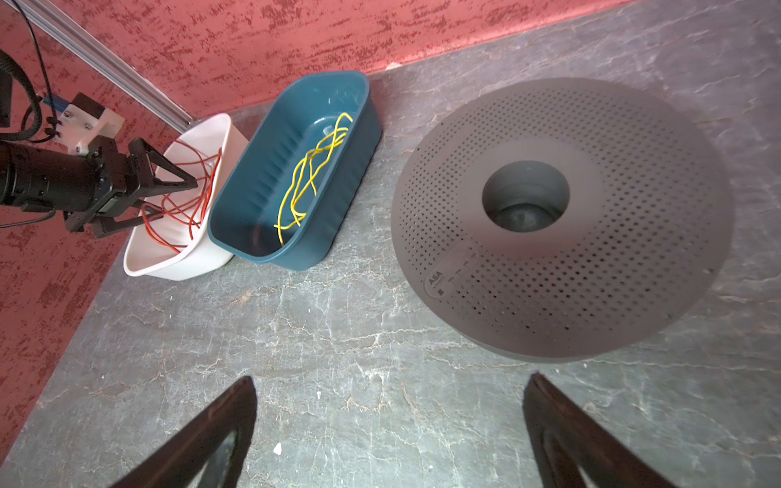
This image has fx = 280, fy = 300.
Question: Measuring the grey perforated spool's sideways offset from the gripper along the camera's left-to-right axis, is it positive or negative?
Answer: Positive

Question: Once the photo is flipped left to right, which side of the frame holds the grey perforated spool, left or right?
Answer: Left

